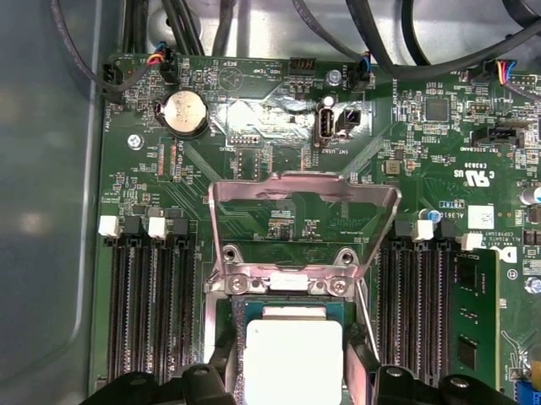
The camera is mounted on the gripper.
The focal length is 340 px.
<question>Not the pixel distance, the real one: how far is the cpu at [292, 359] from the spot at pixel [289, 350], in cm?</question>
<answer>0.3 centimeters</answer>
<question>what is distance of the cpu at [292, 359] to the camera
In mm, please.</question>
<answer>139 millimeters</answer>
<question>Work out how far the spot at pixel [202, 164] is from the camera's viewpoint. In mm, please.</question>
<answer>161 millimeters</answer>
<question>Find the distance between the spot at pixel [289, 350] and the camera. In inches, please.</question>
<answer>5.5 inches</answer>
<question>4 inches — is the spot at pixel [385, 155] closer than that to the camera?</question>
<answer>No</answer>
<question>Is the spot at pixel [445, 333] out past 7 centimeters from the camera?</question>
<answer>Yes</answer>
